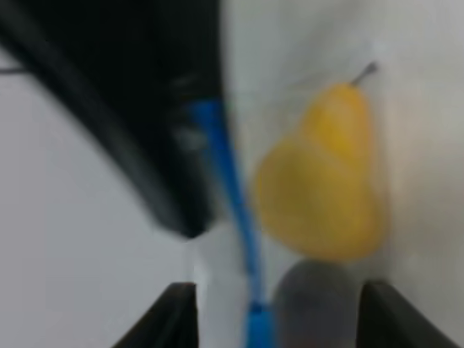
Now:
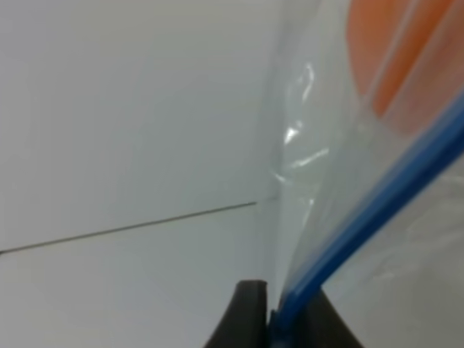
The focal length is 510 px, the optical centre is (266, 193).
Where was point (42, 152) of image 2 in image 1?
out of view
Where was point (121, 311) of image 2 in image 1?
out of view
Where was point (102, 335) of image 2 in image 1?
out of view
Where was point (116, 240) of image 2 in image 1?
out of view
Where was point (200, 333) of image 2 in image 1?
out of view
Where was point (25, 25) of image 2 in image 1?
out of view
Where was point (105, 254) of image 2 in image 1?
out of view
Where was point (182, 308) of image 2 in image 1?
out of view
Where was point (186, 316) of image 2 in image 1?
out of view
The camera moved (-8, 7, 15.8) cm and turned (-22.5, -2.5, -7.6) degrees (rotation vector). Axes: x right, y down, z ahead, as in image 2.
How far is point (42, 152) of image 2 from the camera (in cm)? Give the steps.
Same point in image 1: out of view, so can't triangulate
Estimated depth ≈ 34.5 cm
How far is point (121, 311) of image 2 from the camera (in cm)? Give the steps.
Same point in image 1: out of view, so can't triangulate
Estimated depth ≈ 36.8 cm
